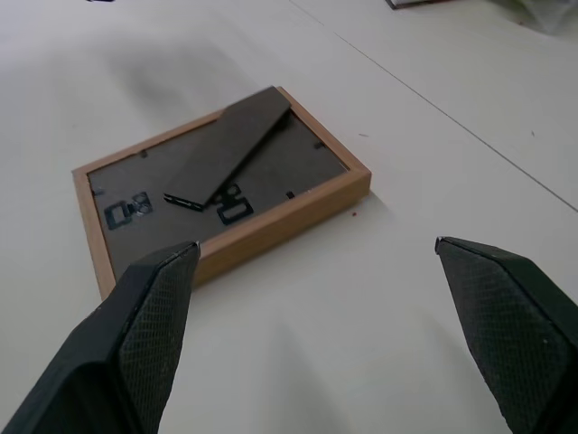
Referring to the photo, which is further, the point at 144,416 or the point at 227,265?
the point at 227,265

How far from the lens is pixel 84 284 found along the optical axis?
0.203 meters

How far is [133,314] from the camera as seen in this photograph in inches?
2.49

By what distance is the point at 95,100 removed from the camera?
0.324 m

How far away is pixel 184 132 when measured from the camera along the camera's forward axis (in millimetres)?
250

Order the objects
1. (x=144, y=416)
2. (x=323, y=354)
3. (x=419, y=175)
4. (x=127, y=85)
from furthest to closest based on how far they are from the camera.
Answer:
(x=127, y=85)
(x=419, y=175)
(x=323, y=354)
(x=144, y=416)

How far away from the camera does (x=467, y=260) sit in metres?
0.088

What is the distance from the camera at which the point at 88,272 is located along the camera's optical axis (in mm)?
208

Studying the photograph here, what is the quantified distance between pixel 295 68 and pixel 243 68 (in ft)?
0.164

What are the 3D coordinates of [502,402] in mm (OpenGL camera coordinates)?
(45, -39, -73)

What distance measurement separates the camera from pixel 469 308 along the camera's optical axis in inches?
3.42

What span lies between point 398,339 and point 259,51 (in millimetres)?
294

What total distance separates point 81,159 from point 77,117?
64mm

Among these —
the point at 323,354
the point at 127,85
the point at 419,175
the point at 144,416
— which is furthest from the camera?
the point at 127,85

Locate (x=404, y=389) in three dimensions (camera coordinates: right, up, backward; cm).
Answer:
(5.1, -7.3, -15.0)

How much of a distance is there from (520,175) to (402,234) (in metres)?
0.092

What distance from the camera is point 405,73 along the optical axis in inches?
11.81

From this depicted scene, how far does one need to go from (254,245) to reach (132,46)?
30.8 cm

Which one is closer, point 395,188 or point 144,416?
point 144,416

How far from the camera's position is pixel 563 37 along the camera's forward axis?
316 millimetres

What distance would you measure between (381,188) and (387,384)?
117 millimetres

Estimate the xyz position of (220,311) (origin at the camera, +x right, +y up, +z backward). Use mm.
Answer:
(-33, -49, -186)

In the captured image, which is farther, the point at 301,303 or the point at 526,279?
the point at 301,303
